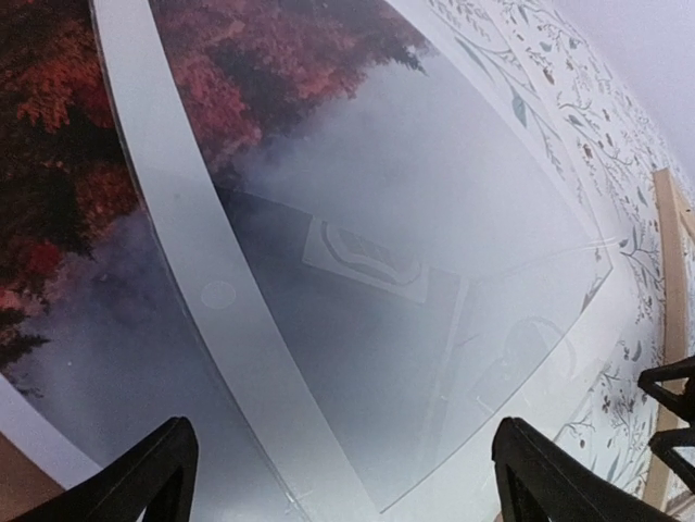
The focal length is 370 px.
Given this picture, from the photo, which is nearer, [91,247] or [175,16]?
[91,247]

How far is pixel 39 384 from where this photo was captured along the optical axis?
0.089m

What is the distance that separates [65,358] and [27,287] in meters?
0.027

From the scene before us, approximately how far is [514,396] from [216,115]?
0.193 meters

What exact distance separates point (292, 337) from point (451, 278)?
79mm

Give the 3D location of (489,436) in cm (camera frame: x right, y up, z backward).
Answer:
(7.2, -9.0, -16.0)

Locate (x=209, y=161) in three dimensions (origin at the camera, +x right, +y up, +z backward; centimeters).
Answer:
(-5.0, 3.5, -12.8)

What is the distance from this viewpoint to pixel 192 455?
91 millimetres

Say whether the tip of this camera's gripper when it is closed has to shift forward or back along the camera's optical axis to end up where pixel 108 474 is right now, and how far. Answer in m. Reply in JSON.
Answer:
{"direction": "back", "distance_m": 0.035}

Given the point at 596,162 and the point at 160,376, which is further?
the point at 596,162

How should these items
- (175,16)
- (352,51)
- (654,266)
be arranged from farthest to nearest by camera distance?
(654,266) → (352,51) → (175,16)

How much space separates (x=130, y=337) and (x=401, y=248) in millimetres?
111

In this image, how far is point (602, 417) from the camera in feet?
0.688

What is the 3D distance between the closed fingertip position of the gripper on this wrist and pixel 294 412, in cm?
3.6

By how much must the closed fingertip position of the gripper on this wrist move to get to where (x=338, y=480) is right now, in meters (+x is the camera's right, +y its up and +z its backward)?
(-0.003, -0.035, -0.032)

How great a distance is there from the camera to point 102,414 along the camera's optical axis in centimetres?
9.7

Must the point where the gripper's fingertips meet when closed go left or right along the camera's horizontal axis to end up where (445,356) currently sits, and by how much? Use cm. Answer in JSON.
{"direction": "right", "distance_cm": 4.5}

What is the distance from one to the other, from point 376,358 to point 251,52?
14.1 cm

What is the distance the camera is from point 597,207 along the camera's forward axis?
0.253 metres

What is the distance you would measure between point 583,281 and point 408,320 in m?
0.155

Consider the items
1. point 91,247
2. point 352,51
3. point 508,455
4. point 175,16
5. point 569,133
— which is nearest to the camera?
point 508,455

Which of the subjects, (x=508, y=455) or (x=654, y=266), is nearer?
(x=508, y=455)

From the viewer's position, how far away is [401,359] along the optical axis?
0.481ft

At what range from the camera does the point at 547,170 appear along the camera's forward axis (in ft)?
0.739

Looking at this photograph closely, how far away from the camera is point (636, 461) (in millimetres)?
232

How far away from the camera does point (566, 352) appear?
0.649ft

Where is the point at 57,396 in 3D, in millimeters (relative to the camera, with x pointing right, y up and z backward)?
(-95, -46, -91)
